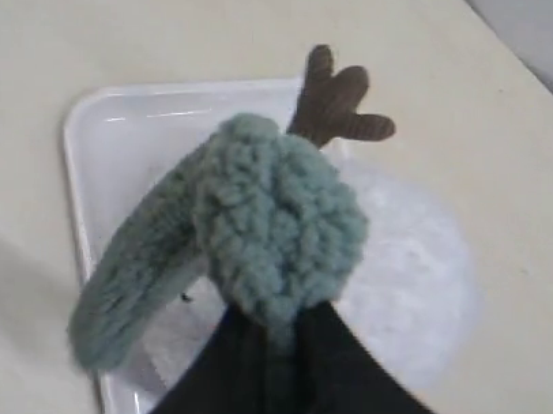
### In this picture, how far from the camera is the tray at <111, 121>? Roughly is fine. Write numbers in words.
forty centimetres

### In this picture, how far from the camera is the scarf at <274, 224>? Roughly is fine. Write numbers in words.
twelve centimetres

### In this picture, how far from the camera is the spot at pixel <414, 277>? Roughly is fine. Write numbers in words.
twenty-five centimetres

